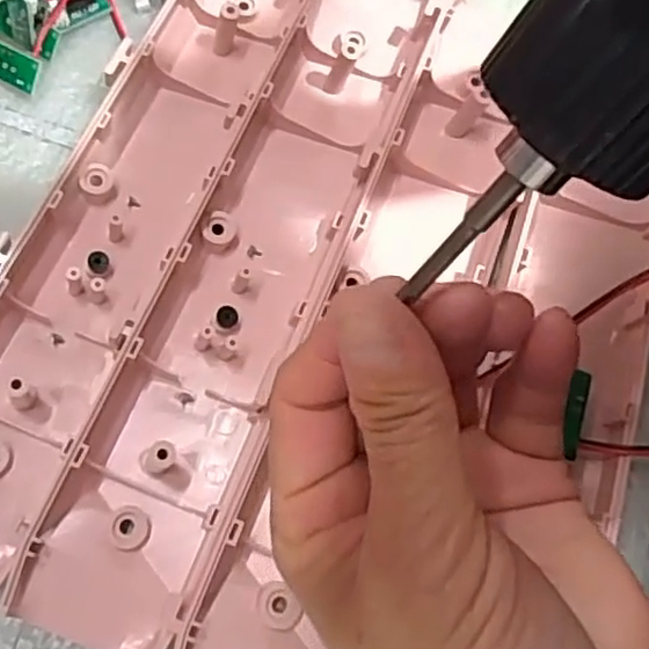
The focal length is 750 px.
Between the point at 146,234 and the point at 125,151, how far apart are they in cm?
3.9

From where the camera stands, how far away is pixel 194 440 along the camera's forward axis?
252 mm

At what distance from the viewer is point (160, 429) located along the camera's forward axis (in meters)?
0.253

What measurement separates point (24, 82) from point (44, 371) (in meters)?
0.126

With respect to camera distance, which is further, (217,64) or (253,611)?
(217,64)

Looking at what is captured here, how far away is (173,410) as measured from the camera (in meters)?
0.255

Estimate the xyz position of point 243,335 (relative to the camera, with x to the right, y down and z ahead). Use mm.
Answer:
(-29, 4, 264)

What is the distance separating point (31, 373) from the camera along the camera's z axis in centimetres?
25.6

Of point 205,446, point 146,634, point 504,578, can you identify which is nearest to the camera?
point 504,578

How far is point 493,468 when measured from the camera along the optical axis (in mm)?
182

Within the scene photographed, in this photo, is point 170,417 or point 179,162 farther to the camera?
point 179,162

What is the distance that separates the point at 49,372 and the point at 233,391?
64mm

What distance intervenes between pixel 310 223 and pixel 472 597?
171mm

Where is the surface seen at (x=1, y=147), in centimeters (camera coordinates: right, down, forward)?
(-13.2, -7.2, 29.4)

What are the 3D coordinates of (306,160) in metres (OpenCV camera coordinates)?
(-0.007, -0.065, 0.292)

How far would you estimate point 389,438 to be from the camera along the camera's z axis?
14.3 cm

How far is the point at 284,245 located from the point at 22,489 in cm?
12.3

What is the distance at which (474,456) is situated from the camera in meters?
0.183

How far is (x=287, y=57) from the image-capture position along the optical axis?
0.296 meters

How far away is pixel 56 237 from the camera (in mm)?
274

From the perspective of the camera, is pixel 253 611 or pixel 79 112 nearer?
pixel 253 611

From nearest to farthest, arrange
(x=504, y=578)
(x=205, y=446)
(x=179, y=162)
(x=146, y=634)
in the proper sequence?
1. (x=504, y=578)
2. (x=146, y=634)
3. (x=205, y=446)
4. (x=179, y=162)

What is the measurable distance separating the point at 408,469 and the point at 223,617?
4.44 inches
